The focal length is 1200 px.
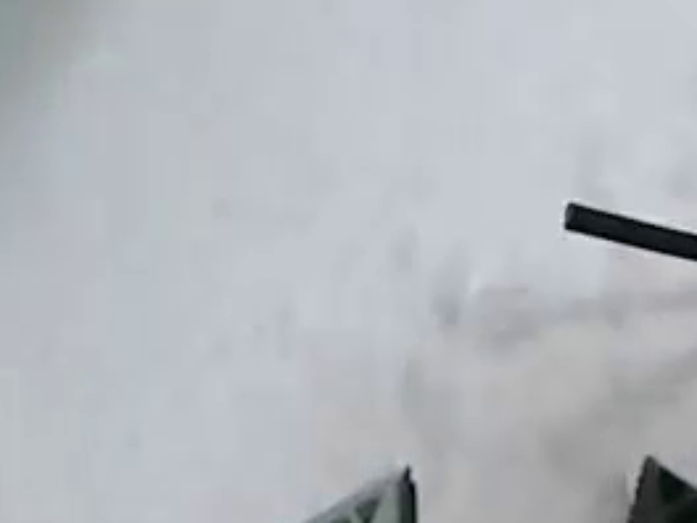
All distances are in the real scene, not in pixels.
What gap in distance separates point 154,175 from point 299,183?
3.9 centimetres

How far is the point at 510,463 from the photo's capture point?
212 mm

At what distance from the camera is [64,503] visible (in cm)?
25.1

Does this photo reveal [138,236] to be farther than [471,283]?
Yes

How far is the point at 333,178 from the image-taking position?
25.7 cm

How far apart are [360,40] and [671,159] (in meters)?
0.080

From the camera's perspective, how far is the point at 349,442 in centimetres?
22.9

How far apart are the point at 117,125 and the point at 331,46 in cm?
5.7

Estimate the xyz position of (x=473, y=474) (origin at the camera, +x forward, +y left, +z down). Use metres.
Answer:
(0.214, -0.022, 0.038)

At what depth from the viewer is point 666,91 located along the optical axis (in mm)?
229

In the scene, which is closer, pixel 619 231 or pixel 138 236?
pixel 619 231

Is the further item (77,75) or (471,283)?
(77,75)

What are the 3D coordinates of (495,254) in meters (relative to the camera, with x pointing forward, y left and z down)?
(0.231, -0.028, -0.001)

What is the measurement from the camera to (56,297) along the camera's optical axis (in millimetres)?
277

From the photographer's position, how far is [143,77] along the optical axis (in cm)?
29.5

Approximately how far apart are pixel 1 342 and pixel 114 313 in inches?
1.18

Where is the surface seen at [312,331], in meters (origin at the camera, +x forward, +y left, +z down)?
(0.243, 0.007, 0.014)

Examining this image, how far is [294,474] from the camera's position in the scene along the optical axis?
23.1 centimetres

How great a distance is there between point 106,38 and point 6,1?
0.138 ft

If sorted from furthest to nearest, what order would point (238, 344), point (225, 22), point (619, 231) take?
1. point (225, 22)
2. point (238, 344)
3. point (619, 231)

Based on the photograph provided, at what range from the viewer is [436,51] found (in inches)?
10.14

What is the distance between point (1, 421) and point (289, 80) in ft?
0.319

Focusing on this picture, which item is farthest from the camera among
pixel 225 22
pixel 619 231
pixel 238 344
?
pixel 225 22
